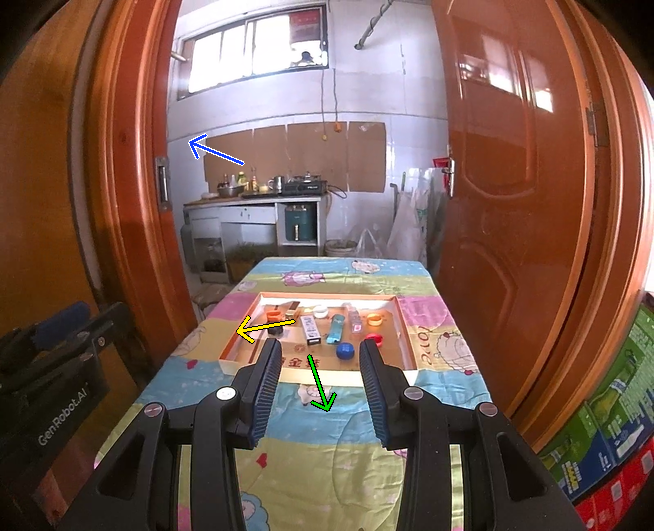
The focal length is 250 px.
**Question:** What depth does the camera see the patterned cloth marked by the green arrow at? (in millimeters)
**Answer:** 307 millimeters

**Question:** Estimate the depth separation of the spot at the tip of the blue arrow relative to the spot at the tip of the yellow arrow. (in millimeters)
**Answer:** 1732 millimeters

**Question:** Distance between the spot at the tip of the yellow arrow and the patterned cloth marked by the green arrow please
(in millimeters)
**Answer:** 216 millimeters

